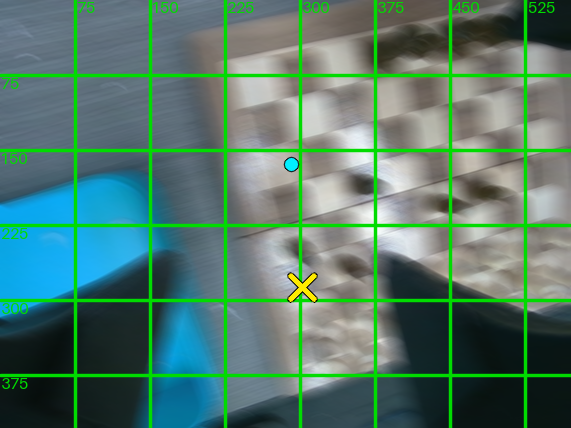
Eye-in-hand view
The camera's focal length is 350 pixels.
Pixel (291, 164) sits 25.3 cm from the camera.
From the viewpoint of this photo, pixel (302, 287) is 27.0 cm away.
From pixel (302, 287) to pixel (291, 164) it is 9.4 cm.
